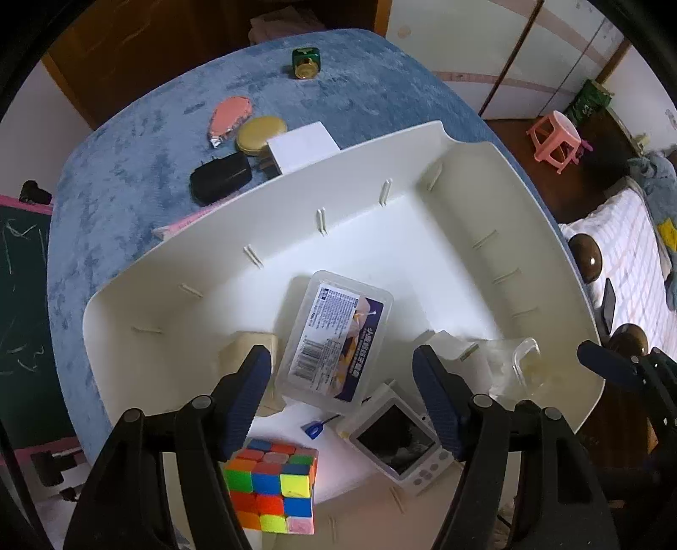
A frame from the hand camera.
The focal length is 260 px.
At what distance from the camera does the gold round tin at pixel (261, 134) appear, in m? Approximately 0.221 m.
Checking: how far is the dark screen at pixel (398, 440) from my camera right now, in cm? I'd estimate 15.4 cm.
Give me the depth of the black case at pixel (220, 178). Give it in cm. Roughly 20.2 cm from the viewpoint.
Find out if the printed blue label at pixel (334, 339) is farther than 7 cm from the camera Yes
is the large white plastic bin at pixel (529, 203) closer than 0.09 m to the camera No
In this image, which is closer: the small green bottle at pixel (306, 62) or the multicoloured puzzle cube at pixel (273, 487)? The nearer one is the multicoloured puzzle cube.
